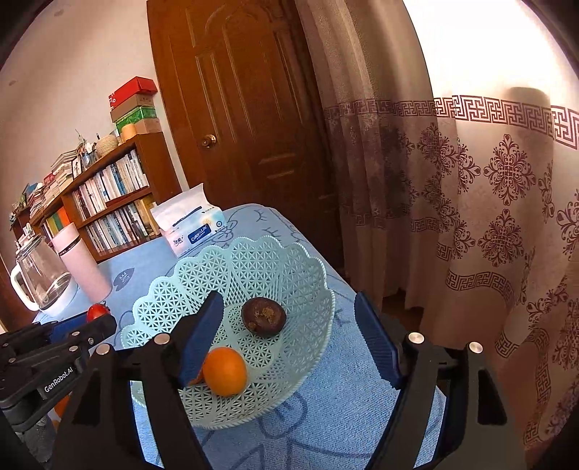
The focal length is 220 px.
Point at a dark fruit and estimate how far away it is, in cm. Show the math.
Position in the image: (264, 315)
Edges: (242, 306), (283, 326)
Span in pixels = √((283 − 242)² + (326 − 306)²) = 46 px
Real span ≈ 4.3 cm
Distance = focal length × real span ÷ span in pixels = 220 × 4.3 ÷ 46 = 20.6 cm
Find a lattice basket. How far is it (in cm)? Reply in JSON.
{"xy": [260, 268], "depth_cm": 25.9}
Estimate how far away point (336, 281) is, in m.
0.26
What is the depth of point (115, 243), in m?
1.11
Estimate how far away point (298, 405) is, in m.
0.14
